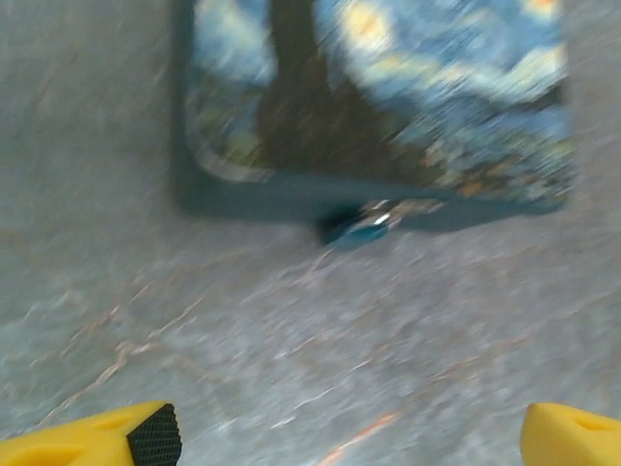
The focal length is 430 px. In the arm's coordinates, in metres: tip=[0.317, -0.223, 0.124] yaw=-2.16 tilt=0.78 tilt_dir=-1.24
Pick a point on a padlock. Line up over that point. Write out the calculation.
Padlock: pixel (352, 226)
Going straight down, the gripper lands at: (223, 374)
Error right in the picture: about 0.048 m
Error up in the picture: about 0.066 m
Picture right, in the arm's axes = (cos(yaw), sin(yaw)) = (cos(-2.16), sin(-2.16)) = (-0.556, -0.831)
Picture up, in the arm's axes = (-sin(yaw), cos(yaw)) = (0.831, -0.556)
Move = error right * picture right + error up * picture up = 0.048 * (-0.556, -0.831) + 0.066 * (0.831, -0.556) = (0.028, -0.077) m
New position = tip + move = (0.317, -0.223) + (0.028, -0.077) = (0.345, -0.300) m
Length of the move = sqrt(0.028^2 + (-0.077)^2) = 0.082 m
Lined up already (within 0.02 m)? 0.082 >= 0.02, so no
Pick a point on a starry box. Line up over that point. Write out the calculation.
Starry box: pixel (372, 100)
Going straight down, the gripper lands at: (223, 374)
Error right in the picture: about 0.031 m
Error up in the picture: about 0.100 m
Picture right, in the arm's axes = (cos(yaw), sin(yaw)) = (cos(-2.16), sin(-2.16)) = (-0.556, -0.831)
Picture up, in the arm's axes = (-sin(yaw), cos(yaw)) = (0.831, -0.556)
Move = error right * picture right + error up * picture up = 0.031 * (-0.556, -0.831) + 0.100 * (0.831, -0.556) = (0.066, -0.081) m
New position = tip + move = (0.317, -0.223) + (0.066, -0.081) = (0.383, -0.304) m
Length of the move = sqrt(0.066^2 + (-0.081)^2) = 0.104 m
Lined up already (within 0.02 m)? 0.104 >= 0.02, so no
